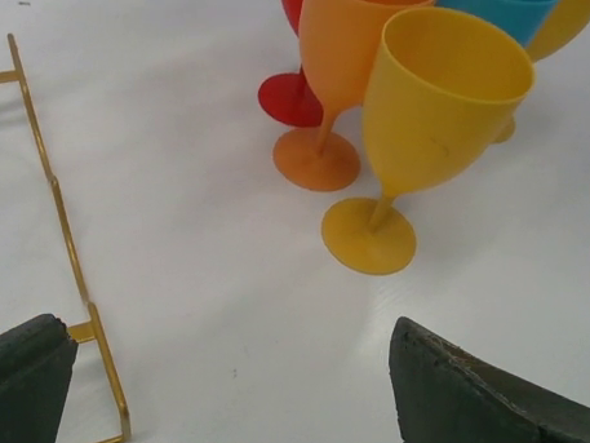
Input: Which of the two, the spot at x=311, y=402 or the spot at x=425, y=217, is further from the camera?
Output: spot at x=425, y=217
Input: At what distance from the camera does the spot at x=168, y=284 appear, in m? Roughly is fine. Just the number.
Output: 0.38
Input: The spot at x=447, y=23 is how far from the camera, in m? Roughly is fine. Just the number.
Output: 0.35
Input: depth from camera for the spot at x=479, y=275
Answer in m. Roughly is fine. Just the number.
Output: 0.44
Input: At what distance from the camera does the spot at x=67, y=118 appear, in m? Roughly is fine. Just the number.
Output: 0.47
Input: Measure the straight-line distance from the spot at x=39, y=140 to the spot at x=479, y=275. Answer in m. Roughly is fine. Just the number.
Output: 0.36
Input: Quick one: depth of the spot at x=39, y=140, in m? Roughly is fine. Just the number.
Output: 0.44
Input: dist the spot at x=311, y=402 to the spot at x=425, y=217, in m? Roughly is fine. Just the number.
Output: 0.19
